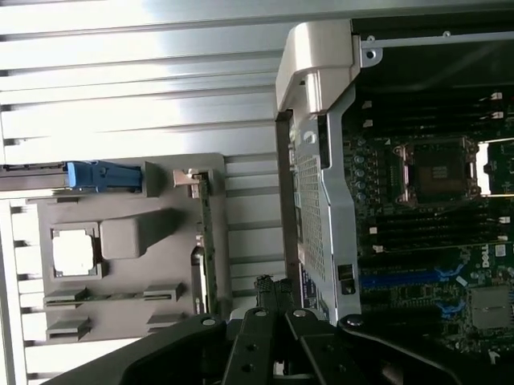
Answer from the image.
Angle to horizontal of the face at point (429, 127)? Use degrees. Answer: 2
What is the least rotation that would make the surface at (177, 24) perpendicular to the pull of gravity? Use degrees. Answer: 0
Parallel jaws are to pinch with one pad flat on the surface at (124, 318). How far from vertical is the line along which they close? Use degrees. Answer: 1
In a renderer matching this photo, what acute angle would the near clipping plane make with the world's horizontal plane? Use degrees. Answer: 1
